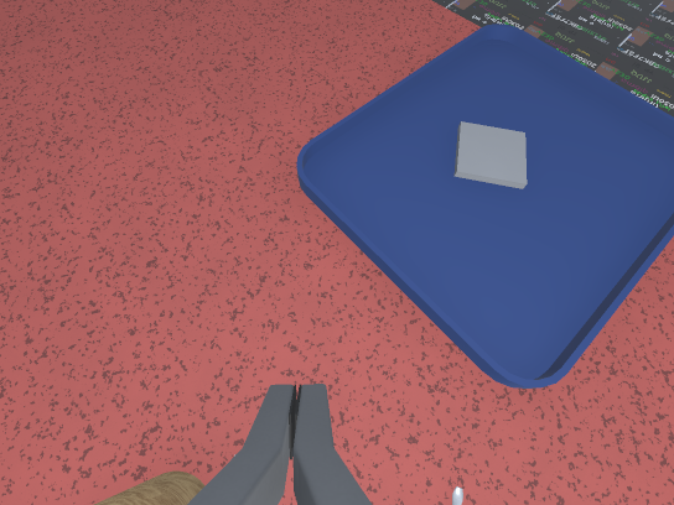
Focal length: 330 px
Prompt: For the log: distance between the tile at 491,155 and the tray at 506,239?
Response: It's about 3.2 in.

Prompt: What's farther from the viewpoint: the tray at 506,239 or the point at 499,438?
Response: The tray at 506,239.

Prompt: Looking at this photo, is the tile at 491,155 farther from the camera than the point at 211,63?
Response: No

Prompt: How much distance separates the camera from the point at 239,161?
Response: 11.9 in or so.

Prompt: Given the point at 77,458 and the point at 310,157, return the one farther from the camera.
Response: The point at 310,157, I'd say.

